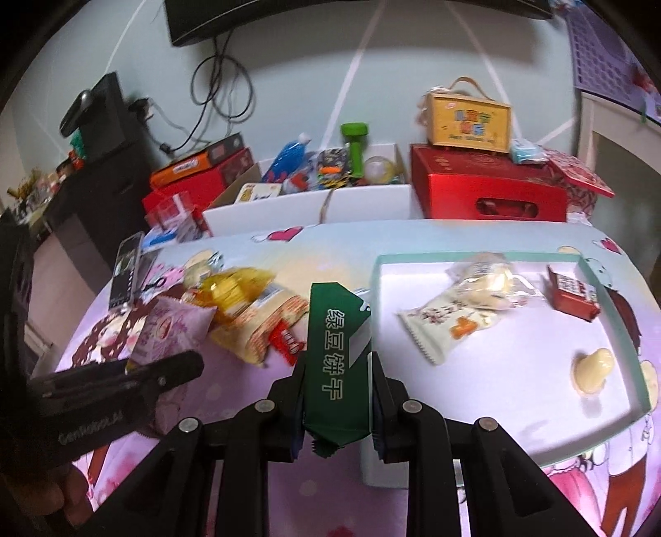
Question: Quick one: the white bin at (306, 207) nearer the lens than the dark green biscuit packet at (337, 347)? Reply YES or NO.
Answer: NO.

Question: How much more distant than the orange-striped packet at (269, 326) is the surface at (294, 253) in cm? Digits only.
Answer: 12.4

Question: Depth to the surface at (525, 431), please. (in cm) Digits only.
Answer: 13.9

